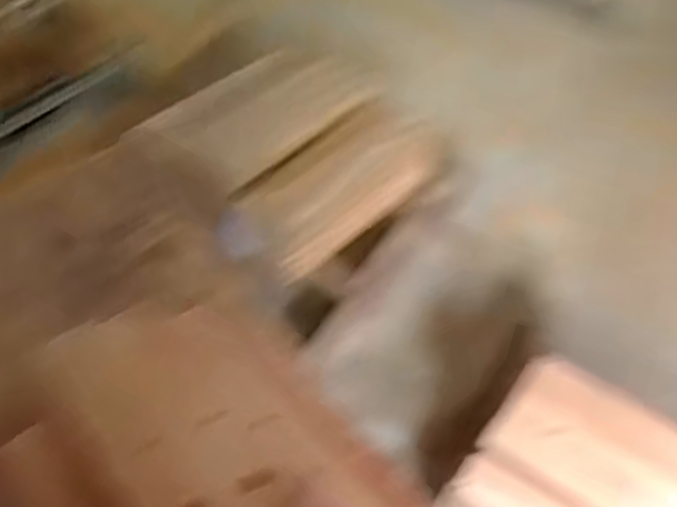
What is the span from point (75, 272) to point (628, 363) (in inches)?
53.17

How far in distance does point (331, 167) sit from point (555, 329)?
673mm

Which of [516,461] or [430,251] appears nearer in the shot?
[516,461]

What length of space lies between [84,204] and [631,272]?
1475mm

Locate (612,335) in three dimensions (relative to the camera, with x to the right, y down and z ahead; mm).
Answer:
(666, 201, 1731)

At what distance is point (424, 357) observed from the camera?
1654 mm

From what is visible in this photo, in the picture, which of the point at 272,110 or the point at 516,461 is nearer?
the point at 516,461

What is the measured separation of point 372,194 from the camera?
175.9 cm

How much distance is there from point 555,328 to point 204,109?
998 mm

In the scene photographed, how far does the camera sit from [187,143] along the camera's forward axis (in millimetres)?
1589

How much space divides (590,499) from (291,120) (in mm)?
1069

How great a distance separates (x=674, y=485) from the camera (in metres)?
1.300

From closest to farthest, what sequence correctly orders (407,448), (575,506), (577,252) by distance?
(575,506) → (407,448) → (577,252)

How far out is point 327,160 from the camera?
1723mm

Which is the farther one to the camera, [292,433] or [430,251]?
[430,251]

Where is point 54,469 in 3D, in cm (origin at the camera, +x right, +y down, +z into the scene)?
(-24.4, 18.6, 61.1)

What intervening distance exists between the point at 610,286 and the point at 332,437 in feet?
4.374

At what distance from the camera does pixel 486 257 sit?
5.929 ft

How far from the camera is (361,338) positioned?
1607mm

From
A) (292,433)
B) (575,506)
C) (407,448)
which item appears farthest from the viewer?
(407,448)

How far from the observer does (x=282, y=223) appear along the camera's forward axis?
1626 millimetres

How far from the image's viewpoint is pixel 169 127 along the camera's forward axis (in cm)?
160.4

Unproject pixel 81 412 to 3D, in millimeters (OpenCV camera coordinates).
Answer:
(-210, 130, 582)
